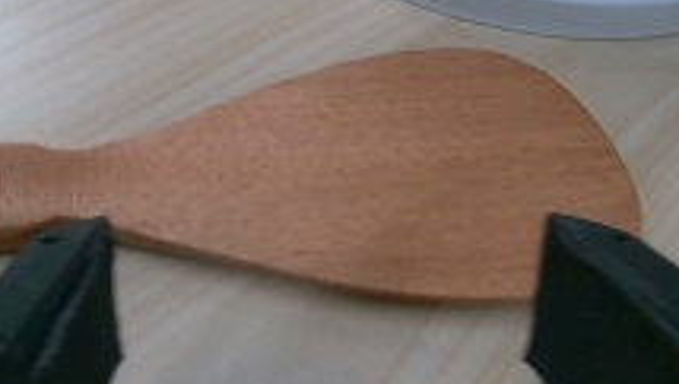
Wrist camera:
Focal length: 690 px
**How far back from the lens is the spot at column 188, row 293 (m)? Round it. Just the number.**
0.14

**Which one's further back, the spot at column 236, row 337 or the spot at column 410, row 17?**
spot at column 410, row 17

**Give me the depth of the spot at column 141, row 236. Measure in m. Round it. Just the number.**
0.14

